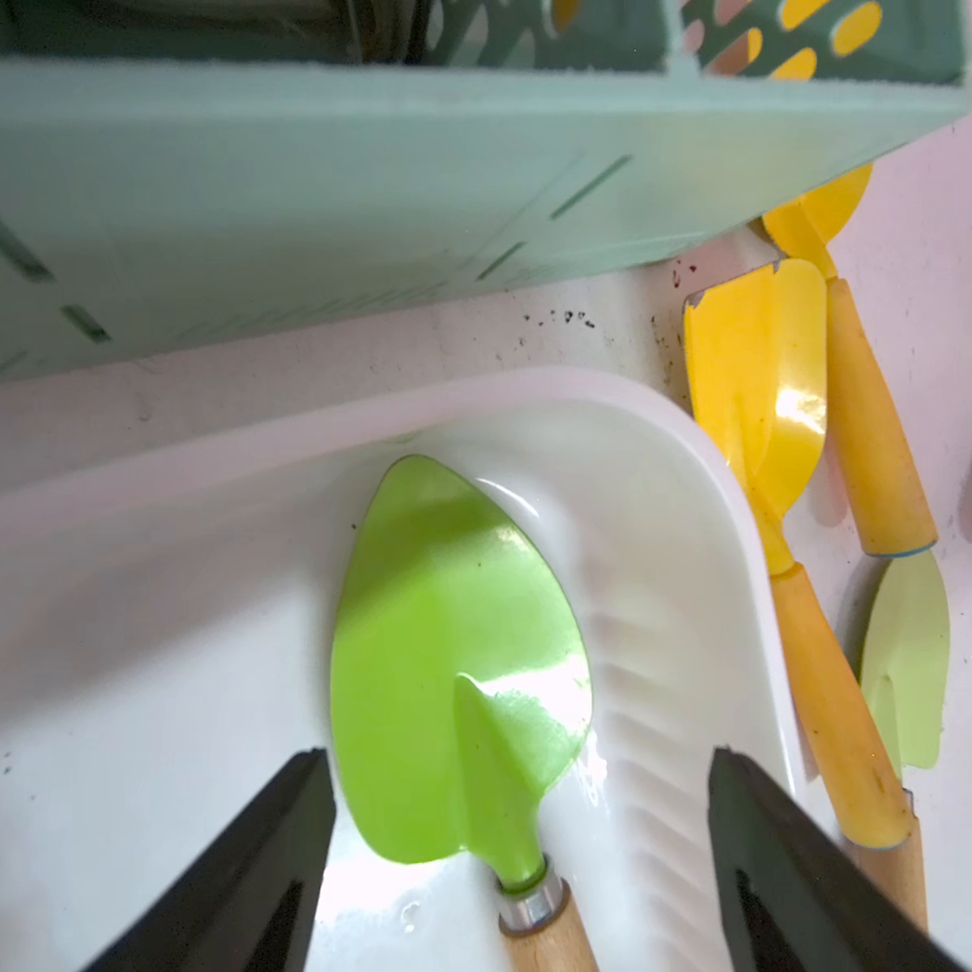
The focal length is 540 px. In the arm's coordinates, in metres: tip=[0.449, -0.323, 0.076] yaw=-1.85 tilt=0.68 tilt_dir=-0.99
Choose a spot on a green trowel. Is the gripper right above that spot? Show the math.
Green trowel: pixel (462, 703)
Going straight down, the gripper lands at: (422, 691)
Error right in the picture ≈ 0.011 m
Error up in the picture ≈ -0.005 m
Picture right, in the arm's axes = (cos(yaw), sin(yaw)) = (cos(-1.85), sin(-1.85)) = (-0.276, -0.961)
Picture up, in the arm's axes = (-sin(yaw), cos(yaw)) = (0.961, -0.276)
Move = error right × picture right + error up × picture up = 0.011 × (-0.276, -0.961) + (-0.005) × (0.961, -0.276) = (-0.008, -0.009) m
Goal = tip + move = (0.449, -0.323) + (-0.008, -0.009) = (0.441, -0.332) m
Length of the move = √((-0.008)² + (-0.009)²) = 0.012 m
Lined up (within 0.02 m)? 0.012 < 0.02, so yes
